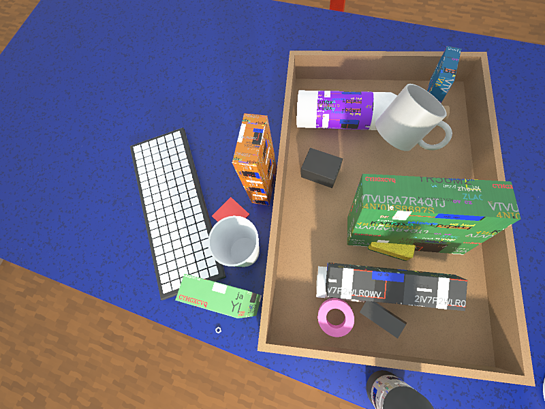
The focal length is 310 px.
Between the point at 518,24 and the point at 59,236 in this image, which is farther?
the point at 518,24

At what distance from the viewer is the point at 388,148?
653 millimetres

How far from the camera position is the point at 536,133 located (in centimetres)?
63.5

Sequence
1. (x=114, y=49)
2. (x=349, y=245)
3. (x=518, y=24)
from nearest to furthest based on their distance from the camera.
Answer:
(x=349, y=245) < (x=114, y=49) < (x=518, y=24)

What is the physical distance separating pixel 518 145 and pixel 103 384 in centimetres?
162.2

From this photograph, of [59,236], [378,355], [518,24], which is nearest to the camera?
[378,355]

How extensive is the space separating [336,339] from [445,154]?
43.1 centimetres

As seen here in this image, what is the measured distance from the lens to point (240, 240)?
0.618 metres

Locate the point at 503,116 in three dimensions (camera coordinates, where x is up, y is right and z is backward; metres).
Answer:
(0.186, 0.492, -0.654)

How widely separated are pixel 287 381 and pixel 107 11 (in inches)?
55.11

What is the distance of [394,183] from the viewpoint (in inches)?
17.91

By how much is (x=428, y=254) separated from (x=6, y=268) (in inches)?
72.18

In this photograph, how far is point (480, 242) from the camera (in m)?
0.502

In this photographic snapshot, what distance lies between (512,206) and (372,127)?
291mm

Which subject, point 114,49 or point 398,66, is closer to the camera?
point 398,66

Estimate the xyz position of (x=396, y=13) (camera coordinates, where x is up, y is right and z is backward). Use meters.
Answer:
(1.096, 0.709, -1.762)

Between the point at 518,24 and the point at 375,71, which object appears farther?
the point at 518,24

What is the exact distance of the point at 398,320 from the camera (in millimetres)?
481

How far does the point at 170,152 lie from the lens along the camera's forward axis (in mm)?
685

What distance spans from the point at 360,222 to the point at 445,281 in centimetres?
15.4

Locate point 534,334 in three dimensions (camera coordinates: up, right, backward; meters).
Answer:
(-0.220, 0.444, -0.520)

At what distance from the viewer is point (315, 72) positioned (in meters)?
0.709

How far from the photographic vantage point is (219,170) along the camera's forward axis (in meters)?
0.678
